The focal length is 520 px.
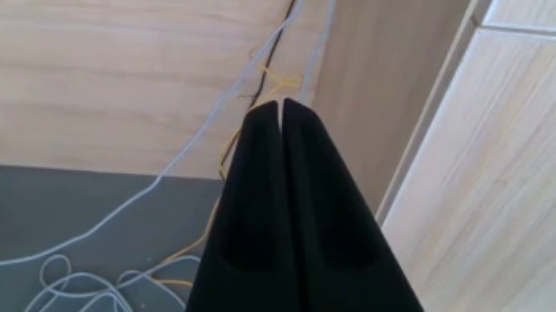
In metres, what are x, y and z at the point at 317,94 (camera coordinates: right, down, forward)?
(0.074, -0.116, 1.011)

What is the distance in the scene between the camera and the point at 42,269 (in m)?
1.108

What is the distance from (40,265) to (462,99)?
975 mm

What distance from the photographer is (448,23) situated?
45.5cm

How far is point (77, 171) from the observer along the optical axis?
126.3 centimetres

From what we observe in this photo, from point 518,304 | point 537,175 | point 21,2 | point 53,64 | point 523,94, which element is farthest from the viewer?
point 53,64

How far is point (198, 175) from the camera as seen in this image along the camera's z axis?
129.3cm

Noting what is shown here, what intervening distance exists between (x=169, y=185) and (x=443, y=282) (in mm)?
743

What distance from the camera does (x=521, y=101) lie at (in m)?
0.470

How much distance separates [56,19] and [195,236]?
552 mm

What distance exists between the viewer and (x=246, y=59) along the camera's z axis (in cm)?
102.4

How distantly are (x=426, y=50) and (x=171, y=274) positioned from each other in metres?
0.823

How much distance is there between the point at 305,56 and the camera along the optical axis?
1.009 metres

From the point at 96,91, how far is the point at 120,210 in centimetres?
29.3

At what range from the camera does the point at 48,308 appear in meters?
1.066

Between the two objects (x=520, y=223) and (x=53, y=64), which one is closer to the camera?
(x=520, y=223)

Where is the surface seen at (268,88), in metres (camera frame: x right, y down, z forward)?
(-0.021, -0.137, 1.072)

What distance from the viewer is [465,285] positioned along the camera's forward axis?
0.716 m

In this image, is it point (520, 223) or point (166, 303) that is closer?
point (520, 223)

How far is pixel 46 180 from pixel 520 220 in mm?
1035

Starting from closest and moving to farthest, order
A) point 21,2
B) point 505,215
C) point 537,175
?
point 537,175 < point 505,215 < point 21,2

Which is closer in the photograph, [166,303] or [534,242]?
[534,242]

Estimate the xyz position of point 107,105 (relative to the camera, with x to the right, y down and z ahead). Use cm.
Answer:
(-36.7, -10.7, 111.3)
